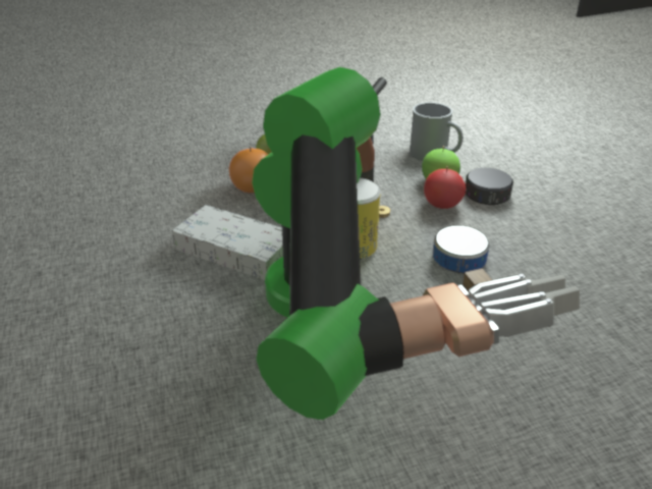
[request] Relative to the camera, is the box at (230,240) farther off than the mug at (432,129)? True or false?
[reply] False
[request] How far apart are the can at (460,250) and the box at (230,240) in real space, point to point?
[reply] About 351 mm
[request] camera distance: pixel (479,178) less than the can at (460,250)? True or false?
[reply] False
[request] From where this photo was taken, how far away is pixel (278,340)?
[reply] About 574 mm
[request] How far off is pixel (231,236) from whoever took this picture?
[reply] About 955 mm
